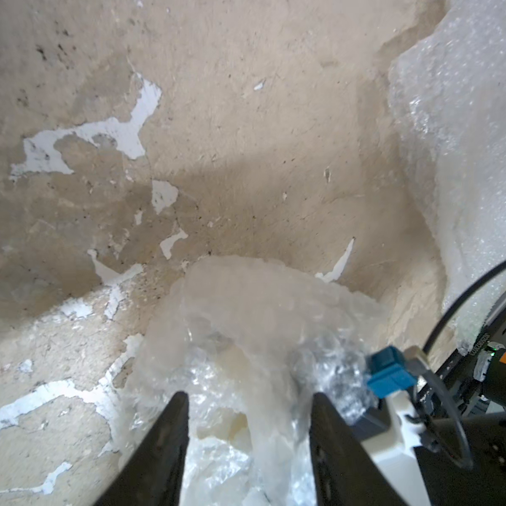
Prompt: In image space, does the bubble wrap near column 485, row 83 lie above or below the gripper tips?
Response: above

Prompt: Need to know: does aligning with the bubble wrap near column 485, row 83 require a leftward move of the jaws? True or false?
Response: false

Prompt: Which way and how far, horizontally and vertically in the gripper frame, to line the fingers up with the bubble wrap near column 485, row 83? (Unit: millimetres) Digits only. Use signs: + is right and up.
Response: (225, 99)

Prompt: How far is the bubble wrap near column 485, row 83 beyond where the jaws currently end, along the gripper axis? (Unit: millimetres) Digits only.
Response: 244

